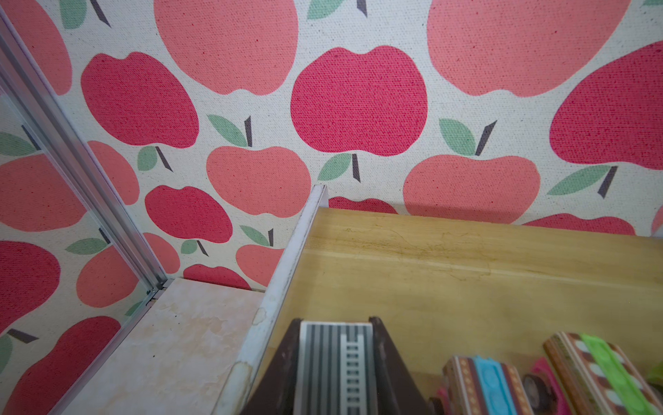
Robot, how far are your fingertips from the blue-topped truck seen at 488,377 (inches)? 2.4 inches
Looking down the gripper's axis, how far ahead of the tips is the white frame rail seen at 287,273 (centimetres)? 4.4 centimetres
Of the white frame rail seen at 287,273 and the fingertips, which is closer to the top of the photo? The white frame rail seen at 287,273
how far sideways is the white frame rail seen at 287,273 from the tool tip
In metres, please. Left 0.027 metres
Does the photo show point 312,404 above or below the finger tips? Below
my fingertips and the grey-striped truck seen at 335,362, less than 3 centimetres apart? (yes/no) Yes
